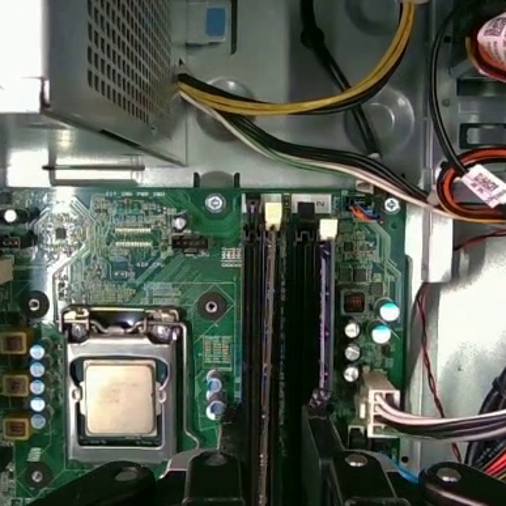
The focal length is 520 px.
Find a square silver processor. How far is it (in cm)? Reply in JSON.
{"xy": [119, 386], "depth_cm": 21.3}
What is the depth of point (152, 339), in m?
0.21
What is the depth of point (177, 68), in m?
0.20
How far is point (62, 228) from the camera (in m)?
0.22
